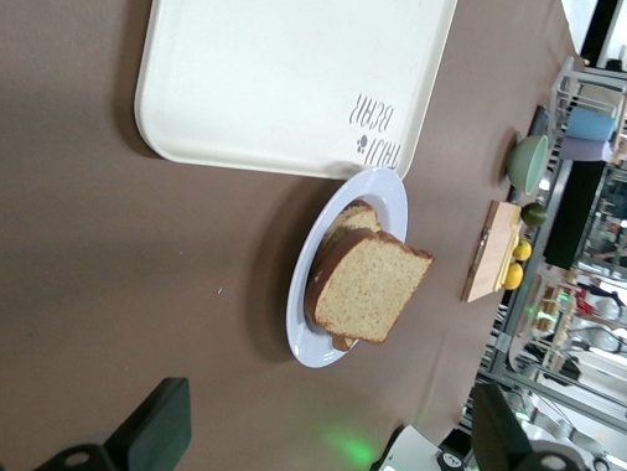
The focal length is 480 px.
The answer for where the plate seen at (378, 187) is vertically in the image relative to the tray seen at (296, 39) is down.
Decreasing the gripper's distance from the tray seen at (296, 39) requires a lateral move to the left.
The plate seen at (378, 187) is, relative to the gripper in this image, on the right.
